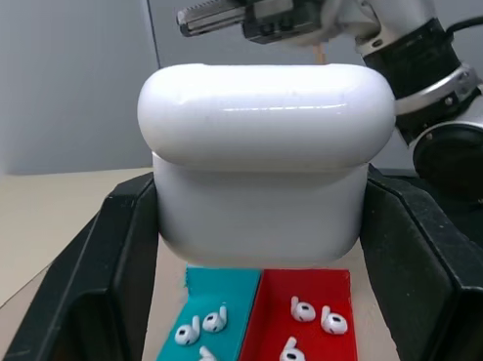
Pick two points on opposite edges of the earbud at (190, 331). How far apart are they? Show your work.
Actual size: about 2.2 cm
Edges: (176, 342), (199, 326)
Apparent size = sqrt((199 - 176)^2 + (342 - 326)^2) = 28 px
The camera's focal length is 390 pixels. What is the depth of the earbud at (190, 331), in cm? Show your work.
Depth = focal length * actual size / apparent size = 390 * 2.2 / 28 = 30.6 cm
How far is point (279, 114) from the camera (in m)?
0.072
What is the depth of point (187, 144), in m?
0.074
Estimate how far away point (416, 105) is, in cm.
28.7
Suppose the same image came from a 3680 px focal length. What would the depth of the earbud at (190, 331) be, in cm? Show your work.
Depth = focal length * actual size / apparent size = 3680 * 2.2 / 28 = 289.1 cm
